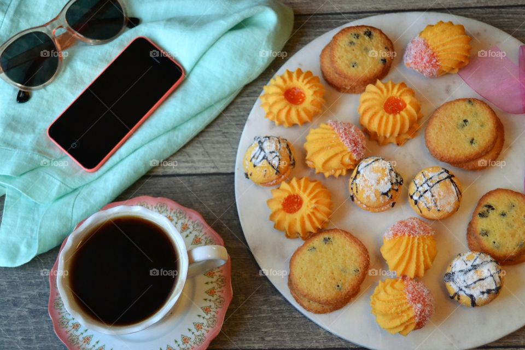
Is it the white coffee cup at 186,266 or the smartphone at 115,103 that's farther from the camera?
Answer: the smartphone
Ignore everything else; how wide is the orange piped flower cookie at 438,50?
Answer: 1.7 in
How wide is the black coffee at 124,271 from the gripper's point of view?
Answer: 3.4 in
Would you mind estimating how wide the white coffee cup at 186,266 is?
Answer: 3.7 in
